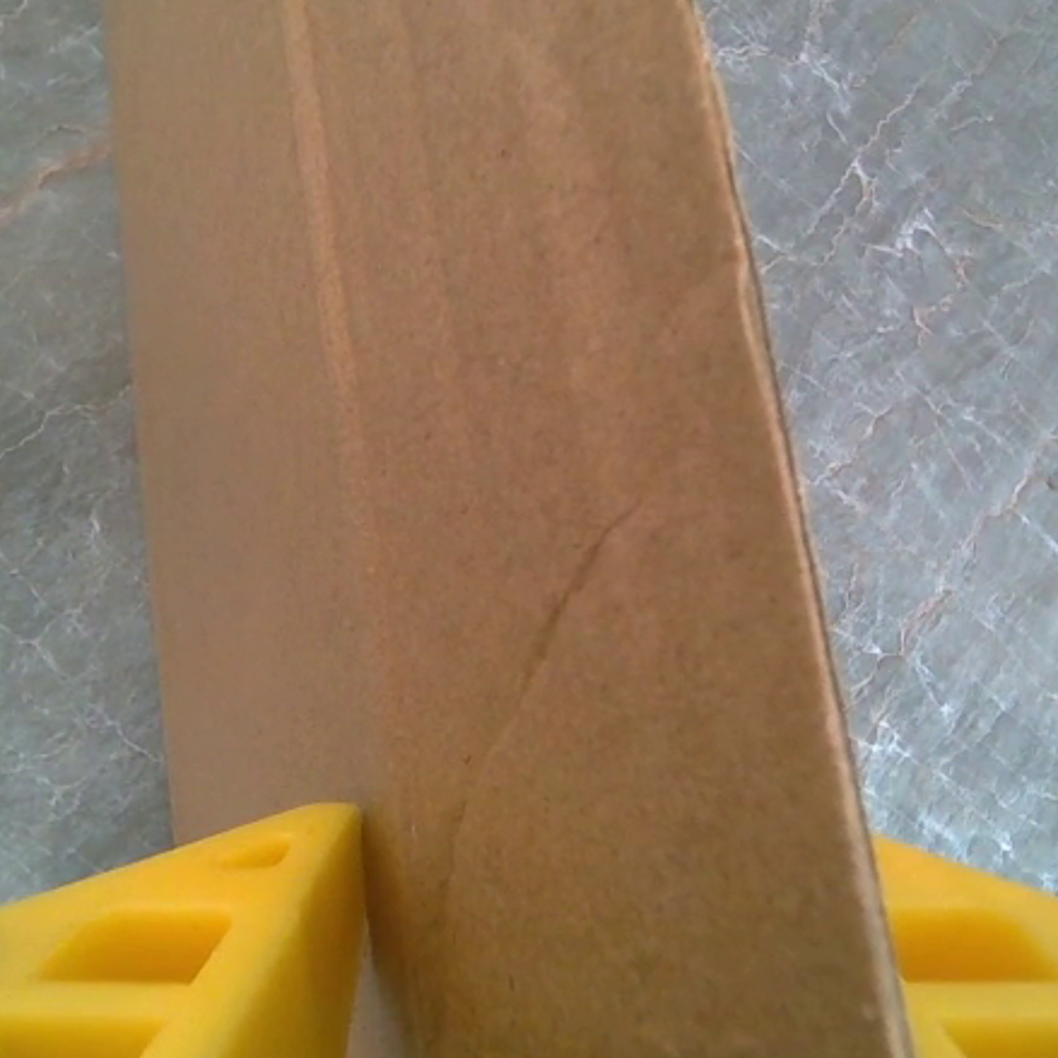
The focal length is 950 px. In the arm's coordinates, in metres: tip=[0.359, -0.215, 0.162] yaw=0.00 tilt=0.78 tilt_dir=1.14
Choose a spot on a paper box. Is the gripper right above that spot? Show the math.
Paper box: pixel (495, 401)
Spot straight below the gripper: (313, 781)
Offset right in the picture ≈ -0.013 m (as if seen from straight overhead; perspective puts the point's pixel right of the landing spot)
Offset up in the picture ≈ 0.036 m
Picture right, in the arm's axes = (cos(yaw), sin(yaw)) = (cos(0.00), sin(0.00)) = (1.000, 0.000)
Picture up, in the arm's axes = (-sin(yaw), cos(yaw)) = (0.000, 1.000)
Move = offset right × picture right + offset up × picture up = -0.013 × (1.000, 0.000) + 0.036 × (0.000, 1.000) = (-0.013, 0.036) m
Goal = tip + move = (0.359, -0.215) + (-0.013, 0.036) = (0.346, -0.179) m
Length of the move = √((-0.013)² + 0.036²) = 0.038 m
Lined up (within 0.02 m)? 0.038 ≥ 0.02, so no
